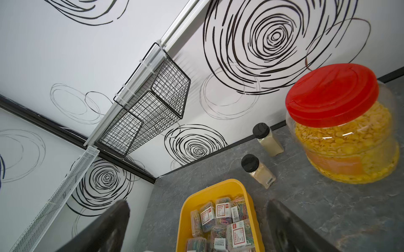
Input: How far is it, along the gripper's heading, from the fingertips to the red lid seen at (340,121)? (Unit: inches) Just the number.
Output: 4.7
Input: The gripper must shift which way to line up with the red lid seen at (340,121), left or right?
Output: right
